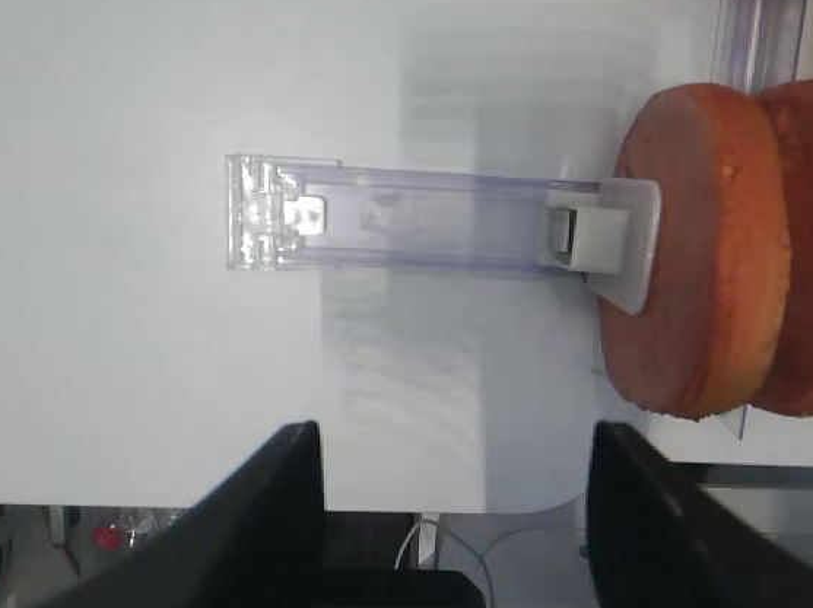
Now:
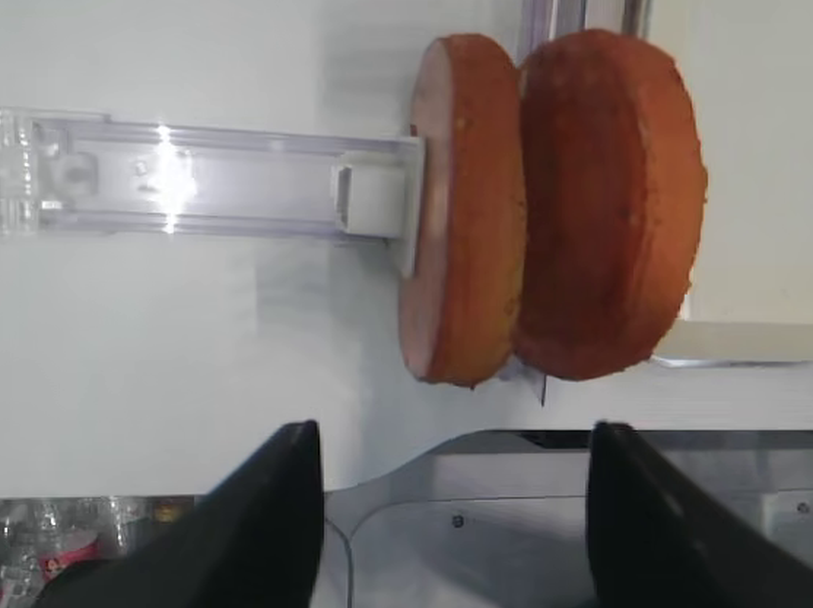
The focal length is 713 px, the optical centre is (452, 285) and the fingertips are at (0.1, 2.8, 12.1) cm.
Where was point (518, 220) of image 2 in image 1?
[782, 262]
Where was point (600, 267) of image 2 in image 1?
out of view
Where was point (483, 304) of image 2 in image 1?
[744, 341]
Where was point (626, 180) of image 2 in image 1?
out of view
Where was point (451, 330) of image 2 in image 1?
[710, 364]
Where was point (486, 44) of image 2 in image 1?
[731, 93]
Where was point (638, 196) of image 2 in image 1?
out of view
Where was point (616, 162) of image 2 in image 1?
out of view
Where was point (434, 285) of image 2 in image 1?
[689, 322]
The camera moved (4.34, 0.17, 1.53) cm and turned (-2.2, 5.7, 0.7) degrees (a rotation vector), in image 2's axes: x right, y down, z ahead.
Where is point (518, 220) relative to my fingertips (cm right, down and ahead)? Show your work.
Match in image 1: (782, 262)
Lens distortion: small
Without the rotation = (782, 262) rotated by (2.2, -5.7, -0.7) degrees = (700, 233)
Parallax in x = 700 - 518 = 182 px
Pixels from centre = 700 - 452 = 248 px
Depth = (focal length · move right - pixels from centre · move ahead) / parallax = (713 · 4.34 - 248 · 1.53) / 182 = (3094.42 - 379.44) / 182 = 2714.98 / 182 = 14.9 cm
Right of the camera = (x - centre x) · depth / focal length = (518 - 452) · 14.9 / 713 = 1.4 cm
Down from the camera = (y - centre y) · depth / focal length = (220 - 285) · 14.9 / 713 = -1.4 cm
Offset = (right, down, depth) - fingertips = (1.4, -1.4, 14.9) - (0.1, 2.8, 12.1) = (1.3, -4.2, 2.8) cm
Between the fingers? no
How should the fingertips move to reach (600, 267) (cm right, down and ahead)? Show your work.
Match in image 1: out of view, so can't triangulate
Estimated depth ≈ 17.4 cm
Right of the camera = (x - centre x) · depth / focal length = (600 - 452) · 17.4 / 713 = 3.6 cm
Down from the camera = (y - centre y) · depth / focal length = (267 - 285) · 17.4 / 713 = -0.4 cm
Offset = (right, down, depth) - fingertips = (3.6, -0.4, 17.4) - (0.1, 2.8, 12.1) = (3.5, -3.2, 5.3) cm
Between the fingers? no
